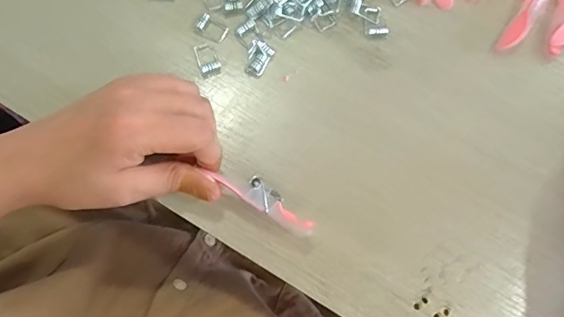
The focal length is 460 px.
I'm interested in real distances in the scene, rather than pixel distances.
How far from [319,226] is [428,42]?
0.15 metres

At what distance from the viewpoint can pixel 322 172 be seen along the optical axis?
30.1 cm

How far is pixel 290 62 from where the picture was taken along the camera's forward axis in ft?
1.04

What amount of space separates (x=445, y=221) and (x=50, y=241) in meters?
0.32

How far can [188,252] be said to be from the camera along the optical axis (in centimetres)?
40.2

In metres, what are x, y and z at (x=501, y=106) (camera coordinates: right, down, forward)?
(0.147, -0.036, 0.325)

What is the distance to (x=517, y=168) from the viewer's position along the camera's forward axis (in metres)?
0.32

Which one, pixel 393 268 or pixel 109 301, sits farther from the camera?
pixel 109 301

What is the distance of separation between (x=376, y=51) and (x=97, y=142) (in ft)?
0.65

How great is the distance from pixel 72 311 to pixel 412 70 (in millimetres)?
282

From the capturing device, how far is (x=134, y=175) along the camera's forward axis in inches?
9.69

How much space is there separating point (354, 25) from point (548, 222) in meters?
0.18

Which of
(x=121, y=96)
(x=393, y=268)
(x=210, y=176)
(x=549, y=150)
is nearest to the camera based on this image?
(x=121, y=96)

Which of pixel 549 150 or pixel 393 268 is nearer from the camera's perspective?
pixel 393 268

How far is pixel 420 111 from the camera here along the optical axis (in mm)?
317

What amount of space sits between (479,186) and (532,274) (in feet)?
0.19

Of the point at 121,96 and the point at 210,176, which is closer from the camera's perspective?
the point at 121,96

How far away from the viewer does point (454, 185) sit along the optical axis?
309mm

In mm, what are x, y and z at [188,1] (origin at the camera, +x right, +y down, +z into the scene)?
(-68, -114, 319)

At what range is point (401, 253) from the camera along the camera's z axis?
29.4 cm

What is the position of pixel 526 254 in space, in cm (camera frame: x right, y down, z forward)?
(14.6, 5.7, 30.0)

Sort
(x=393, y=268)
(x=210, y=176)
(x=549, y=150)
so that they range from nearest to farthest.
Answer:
(x=210, y=176) < (x=393, y=268) < (x=549, y=150)

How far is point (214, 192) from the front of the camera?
0.26 metres
